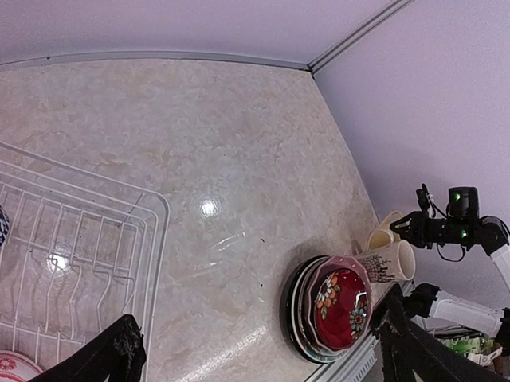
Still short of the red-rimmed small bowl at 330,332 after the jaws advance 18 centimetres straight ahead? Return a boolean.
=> true
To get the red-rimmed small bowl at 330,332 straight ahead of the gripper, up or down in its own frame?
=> down
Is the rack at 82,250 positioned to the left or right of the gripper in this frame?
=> left
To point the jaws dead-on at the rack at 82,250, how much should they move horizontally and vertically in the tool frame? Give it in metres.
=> 0.23 metres to the left, then 0.13 metres down
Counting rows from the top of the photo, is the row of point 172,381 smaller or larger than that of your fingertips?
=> larger
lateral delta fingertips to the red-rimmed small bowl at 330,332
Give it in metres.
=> 0.14 metres to the right
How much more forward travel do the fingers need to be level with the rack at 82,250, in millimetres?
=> 196 millimetres
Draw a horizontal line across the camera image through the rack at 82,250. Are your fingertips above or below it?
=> below
